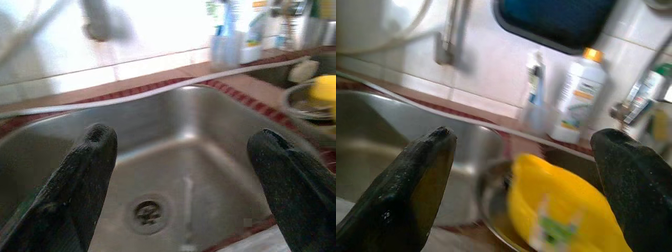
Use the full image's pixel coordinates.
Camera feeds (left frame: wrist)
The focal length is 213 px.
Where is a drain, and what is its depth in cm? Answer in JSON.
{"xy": [149, 212], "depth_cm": 35.8}
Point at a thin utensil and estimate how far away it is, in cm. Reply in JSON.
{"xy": [186, 199], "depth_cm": 37.5}
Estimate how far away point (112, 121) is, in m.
0.41
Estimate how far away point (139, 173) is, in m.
0.43
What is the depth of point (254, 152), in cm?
9.7
